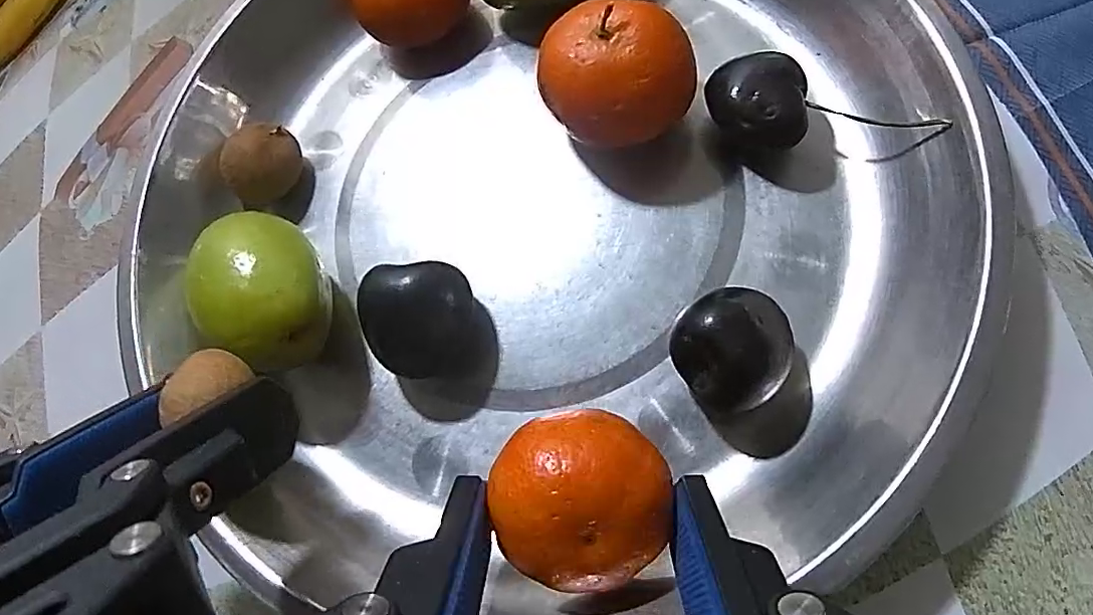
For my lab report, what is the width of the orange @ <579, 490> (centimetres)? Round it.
roughly 3 cm
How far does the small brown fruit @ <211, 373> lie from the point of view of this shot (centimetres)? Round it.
11 cm from the camera.
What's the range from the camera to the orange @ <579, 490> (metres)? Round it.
I'd say 0.11 m.
